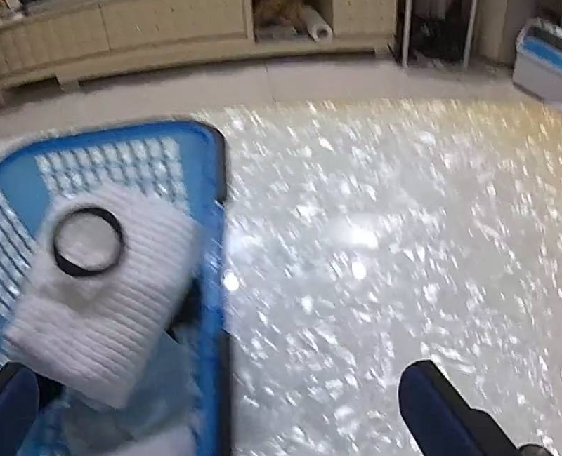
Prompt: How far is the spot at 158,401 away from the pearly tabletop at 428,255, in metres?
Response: 0.257 m

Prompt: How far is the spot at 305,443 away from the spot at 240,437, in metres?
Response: 0.043 m

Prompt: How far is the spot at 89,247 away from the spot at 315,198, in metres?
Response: 0.256 m

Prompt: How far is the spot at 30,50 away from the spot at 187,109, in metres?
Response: 0.749 m

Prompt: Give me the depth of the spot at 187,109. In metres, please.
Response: 1.401 m

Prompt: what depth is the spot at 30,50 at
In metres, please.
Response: 1.416 m

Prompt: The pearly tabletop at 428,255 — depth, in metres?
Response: 0.370 m

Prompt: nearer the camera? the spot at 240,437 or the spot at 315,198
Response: the spot at 240,437

